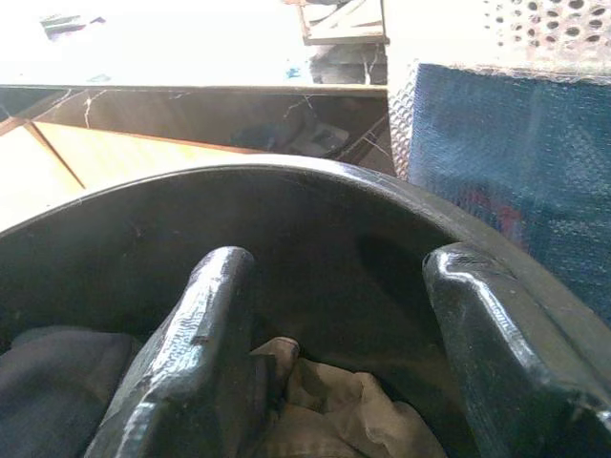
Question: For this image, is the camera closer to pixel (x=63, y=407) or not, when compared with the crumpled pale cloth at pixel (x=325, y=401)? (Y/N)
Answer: Y

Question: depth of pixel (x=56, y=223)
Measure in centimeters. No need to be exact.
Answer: 21 centimeters

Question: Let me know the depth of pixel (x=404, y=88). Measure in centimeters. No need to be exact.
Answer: 29 centimeters

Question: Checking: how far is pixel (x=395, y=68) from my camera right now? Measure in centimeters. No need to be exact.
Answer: 28 centimeters

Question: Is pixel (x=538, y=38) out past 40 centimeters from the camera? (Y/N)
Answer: N

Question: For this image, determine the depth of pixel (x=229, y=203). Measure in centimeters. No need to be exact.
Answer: 19 centimeters

